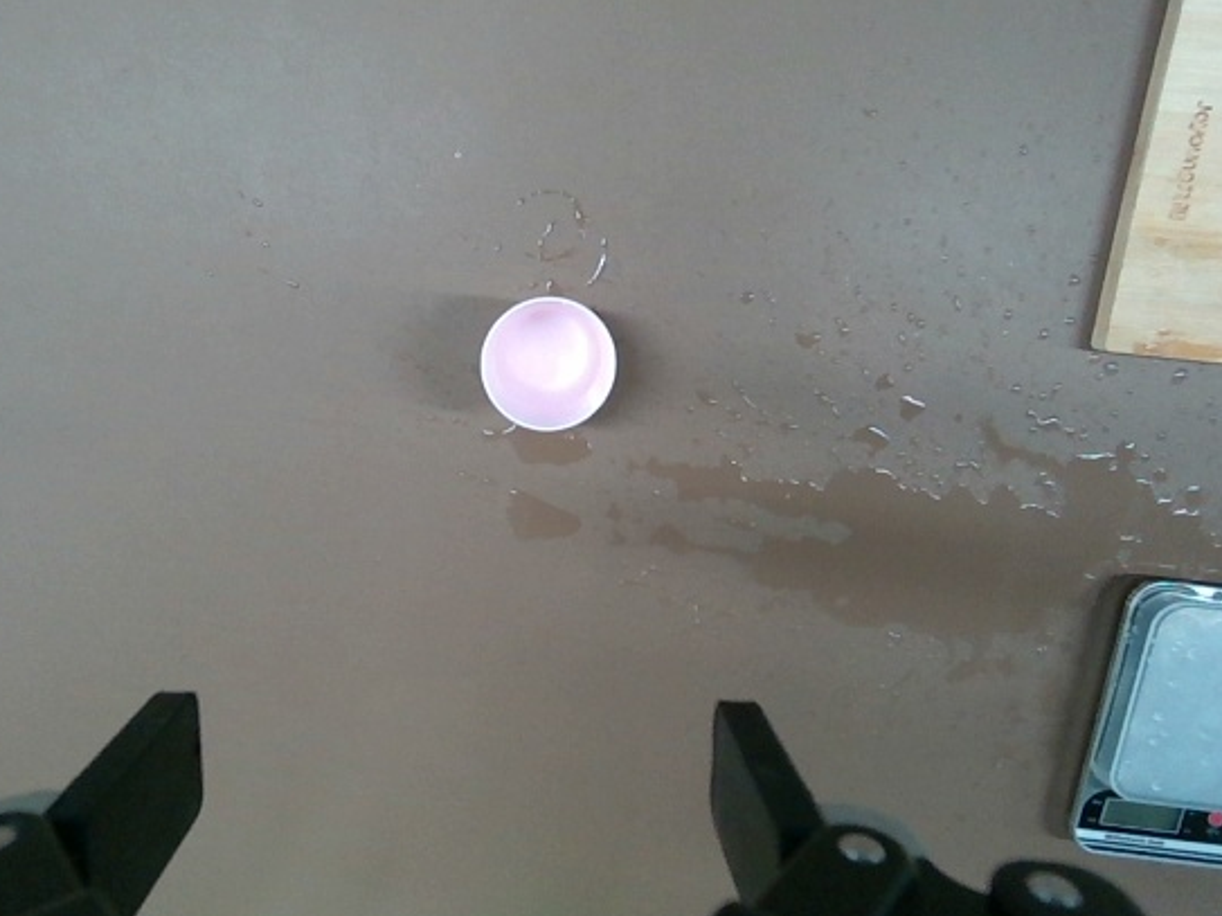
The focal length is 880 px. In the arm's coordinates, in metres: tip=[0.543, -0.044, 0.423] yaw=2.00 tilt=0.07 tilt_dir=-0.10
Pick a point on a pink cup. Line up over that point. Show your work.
Pink cup: pixel (547, 354)
Spot straight below the gripper: (520, 418)
Error right in the picture ≈ 0.019 m
Error up in the picture ≈ 0.045 m
Picture right, in the arm's axes = (cos(yaw), sin(yaw)) = (cos(2.00), sin(2.00)) = (-0.416, 0.909)
Picture up, in the arm's axes = (-sin(yaw), cos(yaw)) = (-0.909, -0.416)
Move = error right × picture right + error up × picture up = 0.019 × (-0.416, 0.909) + 0.045 × (-0.909, -0.416) = (-0.049, -0.001) m
Goal = tip + move = (0.543, -0.044) + (-0.049, -0.001) = (0.494, -0.045) m
Length of the move = √((-0.049)² + (-0.001)²) = 0.049 m
Lined up before moving (within 0.02 m)? 0.049 ≥ 0.02, so no
